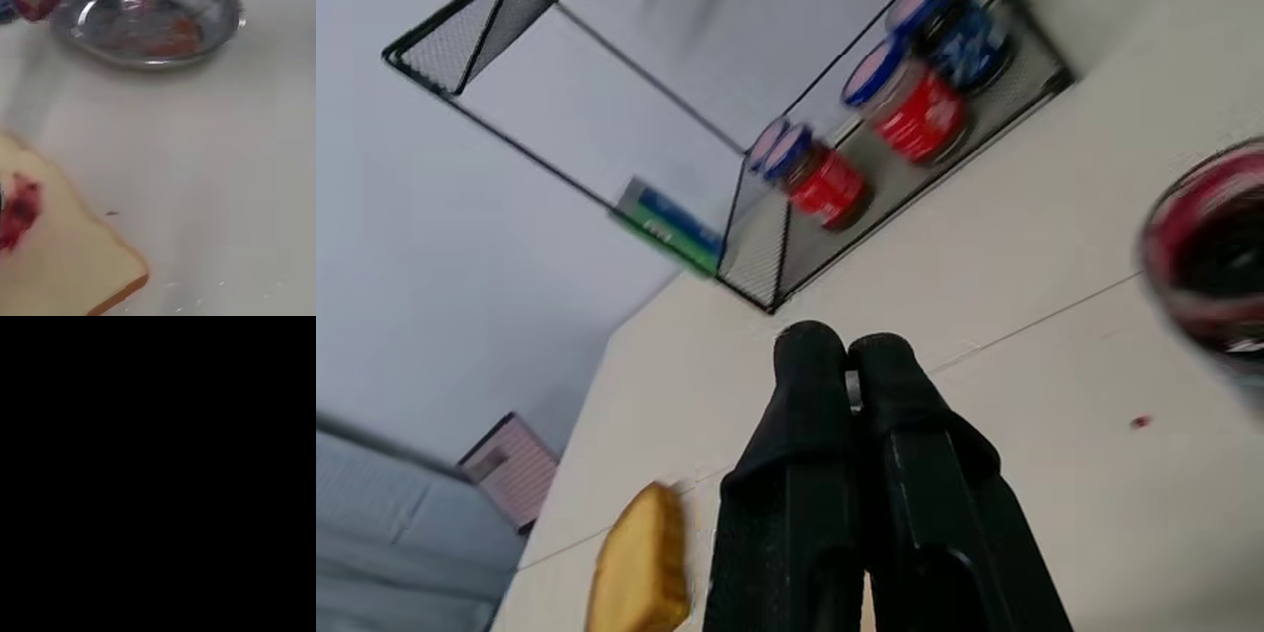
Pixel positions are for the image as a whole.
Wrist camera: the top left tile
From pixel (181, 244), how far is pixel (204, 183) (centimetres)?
4 cm
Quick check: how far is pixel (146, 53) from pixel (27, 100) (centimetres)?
9 cm
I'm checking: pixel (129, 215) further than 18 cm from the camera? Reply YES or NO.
YES
